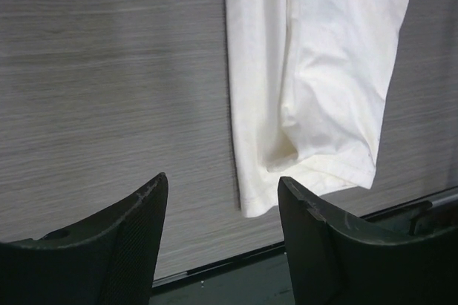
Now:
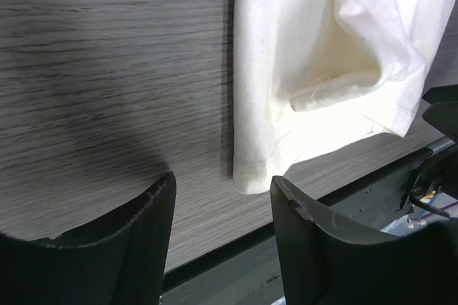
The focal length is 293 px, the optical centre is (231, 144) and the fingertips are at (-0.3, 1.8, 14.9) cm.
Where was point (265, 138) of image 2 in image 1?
[253, 186]
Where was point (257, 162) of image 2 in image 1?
[250, 199]
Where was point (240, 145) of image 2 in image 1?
[242, 190]
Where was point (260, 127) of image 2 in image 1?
[250, 180]
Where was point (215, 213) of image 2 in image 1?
[229, 231]
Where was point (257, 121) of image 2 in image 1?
[249, 177]
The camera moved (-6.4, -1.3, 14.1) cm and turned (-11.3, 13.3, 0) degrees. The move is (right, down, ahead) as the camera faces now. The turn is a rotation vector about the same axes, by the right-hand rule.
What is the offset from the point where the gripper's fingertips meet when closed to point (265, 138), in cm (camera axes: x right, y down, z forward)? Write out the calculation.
Match in image 1: (253, 186)
Lens distortion: small
Without the rotation = (253, 186) rotated by (11.3, -13.3, 0) degrees = (184, 128)
Parallax in x = 184 - 265 = -81 px
Pixels from centre = 184 - 231 = -47 px
Depth = (focal length * move right - pixels from centre * move ahead) / parallax = (293 * (-6.4) - (-47) * 14.1) / (-81) = (-1875.2 - (-662.7)) / (-81) = -1212.5 / (-81) = 15.0 cm
Right of the camera = (x - centre x) * depth / focal length = (265 - 231) * 15.0 / 293 = 1.7 cm
Down from the camera = (y - centre y) * depth / focal length = (138 - 144) * 15.0 / 293 = -0.3 cm
From the fingertips = (right, down, depth) - fingertips = (1.7, -0.3, 15.0) - (-0.3, 1.8, 14.9) = (2.0, -2.1, 0.1) cm
Would closing now pinch that exact spot? no
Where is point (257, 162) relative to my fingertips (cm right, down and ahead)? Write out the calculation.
Match in image 1: (250, 199)
Lens distortion: small
Without the rotation = (250, 199) rotated by (11.3, -13.3, 0) degrees = (182, 141)
Parallax in x = 182 - 257 = -75 px
Pixels from centre = 182 - 231 = -49 px
Depth = (focal length * move right - pixels from centre * move ahead) / parallax = (293 * (-6.4) - (-49) * 14.1) / (-75) = (-1875.2 - (-690.9)) / (-75) = -1184.3 / (-75) = 15.8 cm
Right of the camera = (x - centre x) * depth / focal length = (257 - 231) * 15.8 / 293 = 1.4 cm
Down from the camera = (y - centre y) * depth / focal length = (162 - 144) * 15.8 / 293 = 1.0 cm
From the fingertips = (right, down, depth) - fingertips = (1.4, 1.0, 15.8) - (-0.3, 1.8, 14.9) = (1.7, -0.8, 0.9) cm
Would closing now pinch that exact spot? maybe
